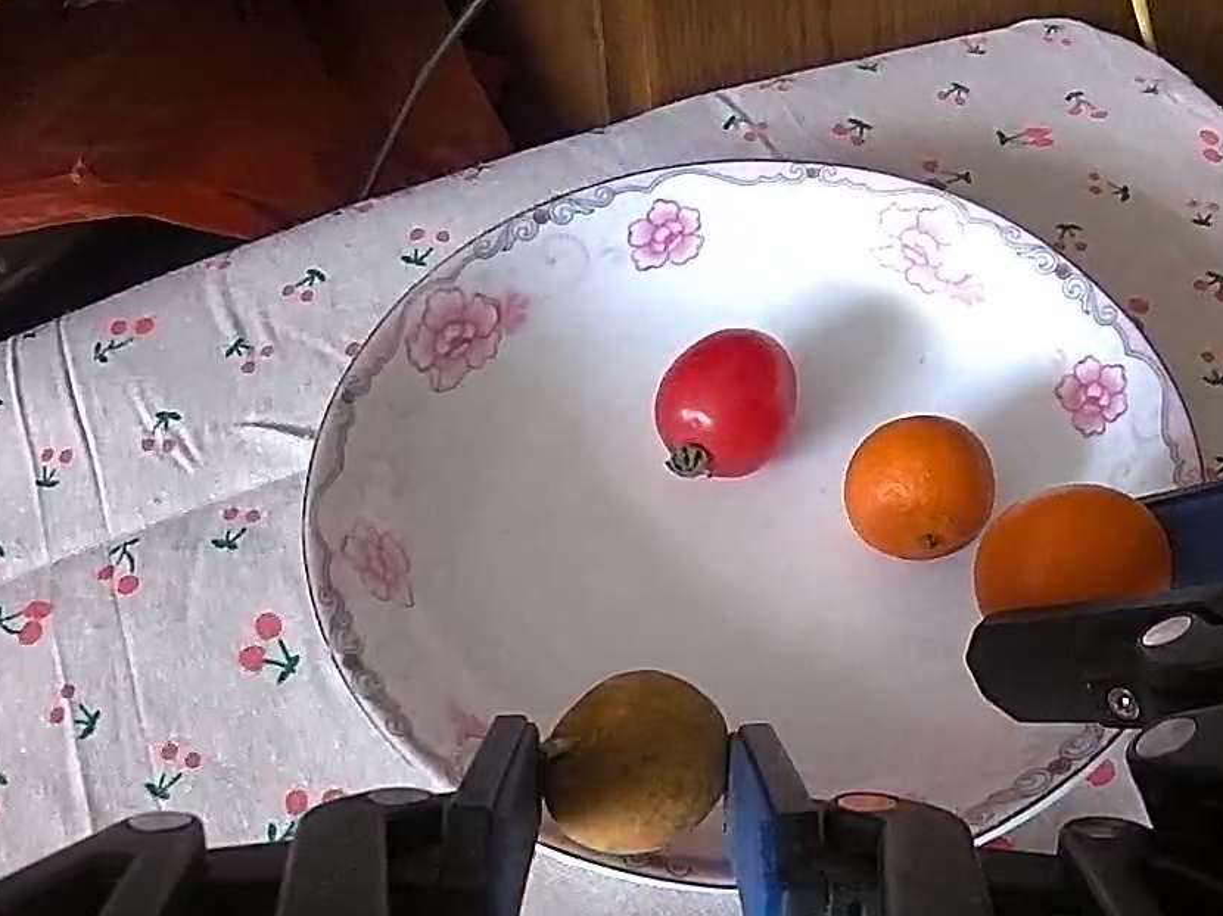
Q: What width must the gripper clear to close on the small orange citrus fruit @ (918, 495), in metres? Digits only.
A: 0.030
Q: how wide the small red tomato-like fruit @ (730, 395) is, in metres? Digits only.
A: 0.030
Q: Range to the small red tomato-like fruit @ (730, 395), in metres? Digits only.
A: 0.228
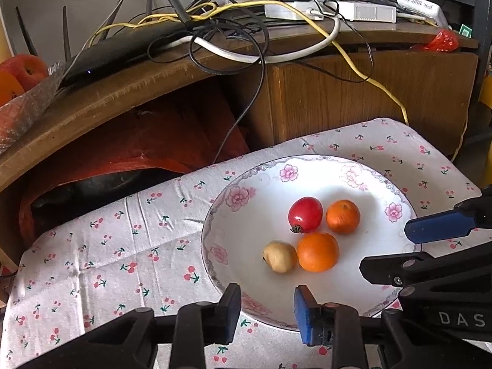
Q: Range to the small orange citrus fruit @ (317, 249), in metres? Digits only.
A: 0.208
